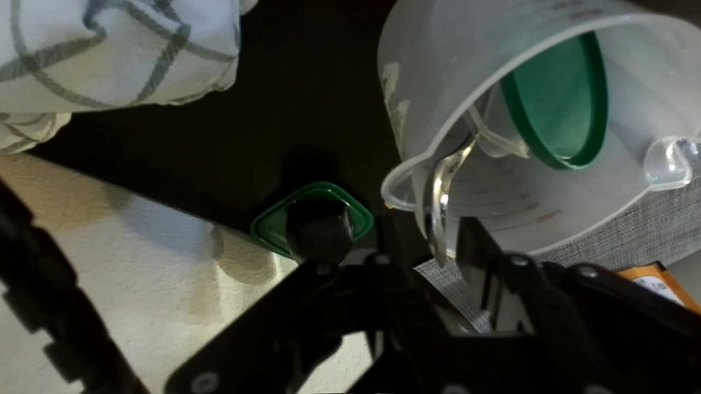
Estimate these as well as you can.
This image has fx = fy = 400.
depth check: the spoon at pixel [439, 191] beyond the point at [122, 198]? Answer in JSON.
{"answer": false}

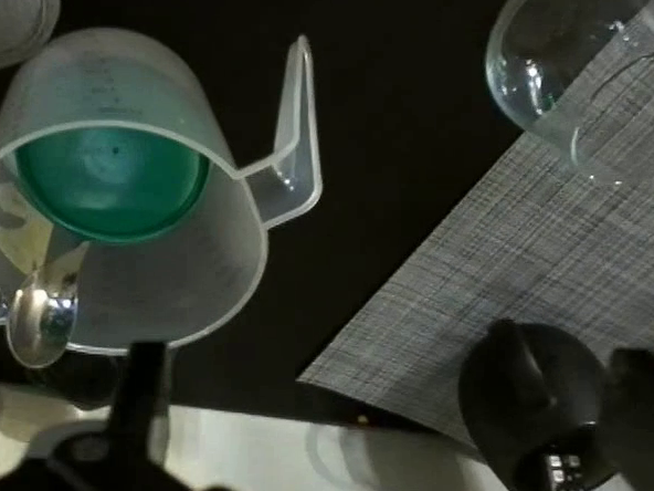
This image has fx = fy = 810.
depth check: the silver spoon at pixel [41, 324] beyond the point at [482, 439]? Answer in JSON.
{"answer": false}

